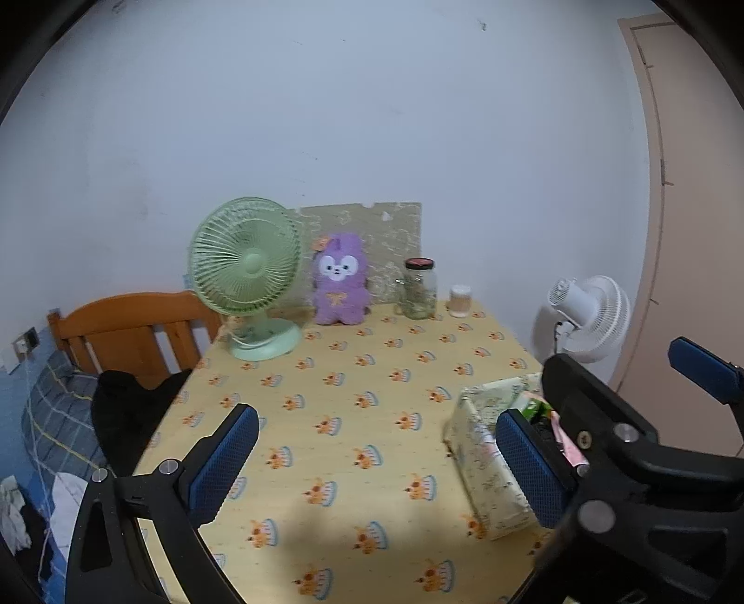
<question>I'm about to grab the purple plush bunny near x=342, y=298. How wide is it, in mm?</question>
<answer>It measures about 123 mm.</answer>
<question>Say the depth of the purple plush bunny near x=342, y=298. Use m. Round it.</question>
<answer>Around 0.67 m.</answer>
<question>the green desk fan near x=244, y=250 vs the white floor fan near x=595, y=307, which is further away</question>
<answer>The white floor fan is the farther one.</answer>
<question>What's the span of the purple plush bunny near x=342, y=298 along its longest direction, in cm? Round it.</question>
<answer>Estimated 23 cm.</answer>
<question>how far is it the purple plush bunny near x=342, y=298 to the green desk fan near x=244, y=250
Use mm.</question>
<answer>Straight line: 283 mm.</answer>
